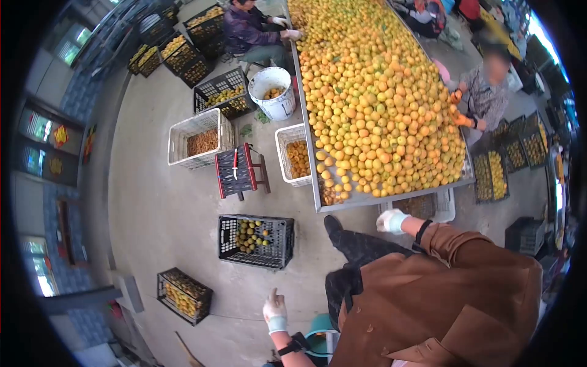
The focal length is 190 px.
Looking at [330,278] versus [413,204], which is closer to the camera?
[330,278]

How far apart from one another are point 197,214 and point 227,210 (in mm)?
296

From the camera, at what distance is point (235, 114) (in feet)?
4.739

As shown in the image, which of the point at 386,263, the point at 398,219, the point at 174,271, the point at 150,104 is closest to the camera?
the point at 386,263

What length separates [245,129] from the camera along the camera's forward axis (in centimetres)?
146.2

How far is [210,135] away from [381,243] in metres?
1.460

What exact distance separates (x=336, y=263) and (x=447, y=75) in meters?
2.050

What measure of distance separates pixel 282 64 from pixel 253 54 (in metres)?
0.239

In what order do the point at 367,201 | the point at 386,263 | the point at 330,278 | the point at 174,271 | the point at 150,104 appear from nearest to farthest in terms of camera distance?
the point at 386,263
the point at 330,278
the point at 367,201
the point at 174,271
the point at 150,104

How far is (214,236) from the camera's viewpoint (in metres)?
1.295

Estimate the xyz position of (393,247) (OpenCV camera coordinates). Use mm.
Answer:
(313, 238, 522)

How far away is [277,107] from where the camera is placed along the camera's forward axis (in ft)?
4.004

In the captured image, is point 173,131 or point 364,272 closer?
point 364,272

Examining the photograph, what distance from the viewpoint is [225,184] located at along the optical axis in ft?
3.694

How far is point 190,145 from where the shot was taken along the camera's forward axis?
4.786 feet

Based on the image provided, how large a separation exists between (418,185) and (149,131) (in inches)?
91.07

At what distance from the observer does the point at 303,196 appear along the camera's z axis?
133.2cm

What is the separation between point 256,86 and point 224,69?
386 mm

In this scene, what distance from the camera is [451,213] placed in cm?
90.4

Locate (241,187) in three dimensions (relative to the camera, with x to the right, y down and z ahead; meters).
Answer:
(-0.348, 0.078, 1.121)

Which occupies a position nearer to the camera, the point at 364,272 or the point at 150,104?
the point at 364,272

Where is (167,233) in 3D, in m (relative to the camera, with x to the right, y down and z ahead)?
(-1.174, 0.530, 1.337)

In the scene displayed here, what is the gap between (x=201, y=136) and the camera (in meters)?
1.464
